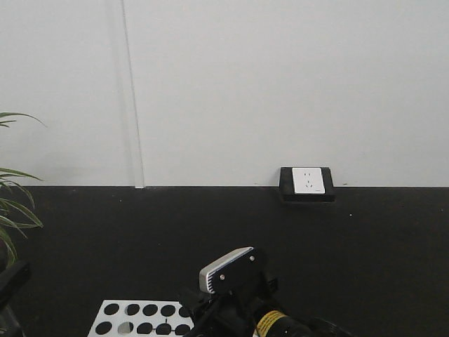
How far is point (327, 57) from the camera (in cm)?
92.0
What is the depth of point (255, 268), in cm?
40.0
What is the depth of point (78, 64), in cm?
93.7
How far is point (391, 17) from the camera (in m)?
0.875
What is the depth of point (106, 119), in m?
0.994
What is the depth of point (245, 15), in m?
0.877
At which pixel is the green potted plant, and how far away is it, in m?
(9, 209), 0.887 m
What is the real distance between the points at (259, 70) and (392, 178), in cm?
53.5
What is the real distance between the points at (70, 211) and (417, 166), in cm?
102.5
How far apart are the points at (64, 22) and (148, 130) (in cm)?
34.8
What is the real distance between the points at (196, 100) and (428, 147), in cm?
69.2
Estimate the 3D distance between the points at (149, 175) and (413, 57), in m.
0.812
